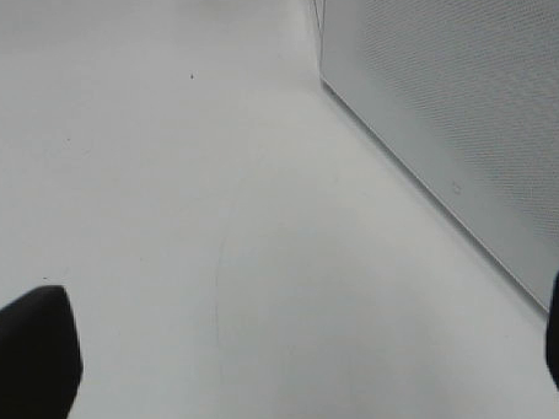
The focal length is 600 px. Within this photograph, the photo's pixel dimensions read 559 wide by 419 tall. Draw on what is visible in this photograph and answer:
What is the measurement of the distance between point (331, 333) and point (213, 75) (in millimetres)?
287

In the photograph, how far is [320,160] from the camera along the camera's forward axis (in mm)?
503

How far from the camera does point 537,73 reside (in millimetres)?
323

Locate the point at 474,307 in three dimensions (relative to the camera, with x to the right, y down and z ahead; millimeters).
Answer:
(135, 68, 413)

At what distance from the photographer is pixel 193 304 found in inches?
16.48

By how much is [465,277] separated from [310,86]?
23.6cm

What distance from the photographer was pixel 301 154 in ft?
1.668

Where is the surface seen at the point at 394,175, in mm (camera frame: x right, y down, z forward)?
(95, -28, 492)

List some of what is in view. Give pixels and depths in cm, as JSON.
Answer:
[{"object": "white tabletop", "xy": [168, 187], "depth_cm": 48.6}, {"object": "perforated grey microwave wall", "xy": [539, 102], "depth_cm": 32.9}]

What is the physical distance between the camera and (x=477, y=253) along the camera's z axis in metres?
0.441

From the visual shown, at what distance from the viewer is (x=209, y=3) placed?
0.650 metres

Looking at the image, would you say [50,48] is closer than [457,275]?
No

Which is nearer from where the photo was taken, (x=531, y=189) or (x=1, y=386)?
(x=1, y=386)

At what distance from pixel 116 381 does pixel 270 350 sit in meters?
0.097

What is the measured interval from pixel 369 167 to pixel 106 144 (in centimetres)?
22.0

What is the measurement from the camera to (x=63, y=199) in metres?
0.480

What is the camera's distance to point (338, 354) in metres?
0.393

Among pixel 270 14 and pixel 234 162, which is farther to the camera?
pixel 270 14
